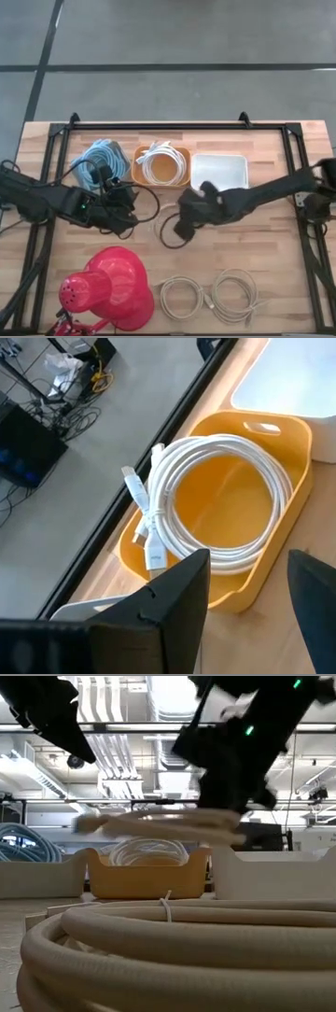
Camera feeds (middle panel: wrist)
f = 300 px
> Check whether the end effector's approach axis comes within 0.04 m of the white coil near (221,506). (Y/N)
N
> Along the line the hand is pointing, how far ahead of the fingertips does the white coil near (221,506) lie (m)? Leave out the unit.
0.267
